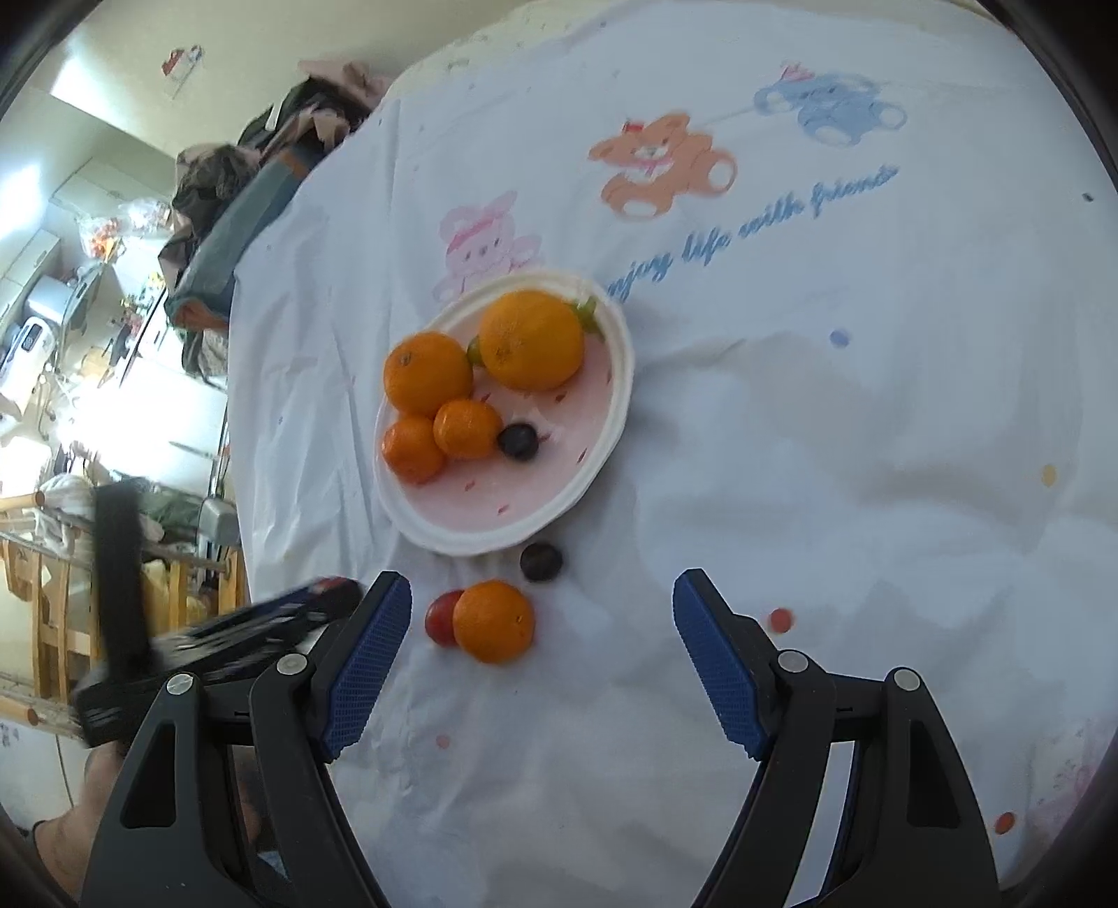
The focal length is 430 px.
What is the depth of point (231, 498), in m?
1.884
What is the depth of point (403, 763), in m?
0.217
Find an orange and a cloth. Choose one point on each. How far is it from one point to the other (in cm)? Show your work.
Orange: pixel (428, 370), depth ~ 26.7 cm
Cloth: pixel (859, 269), depth ~ 16.4 cm
Offset across the image ~ 24.5 cm
Depth offset = 26.7 - 16.4 = 10.3 cm
Straight-line distance = sqrt(offset across the image**2 + depth offset**2) = sqrt(24.5**2 + 10.3**2) = 26.6 cm
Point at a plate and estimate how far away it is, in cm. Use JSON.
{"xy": [479, 506], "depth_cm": 26.7}
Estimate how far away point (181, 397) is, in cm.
188.2
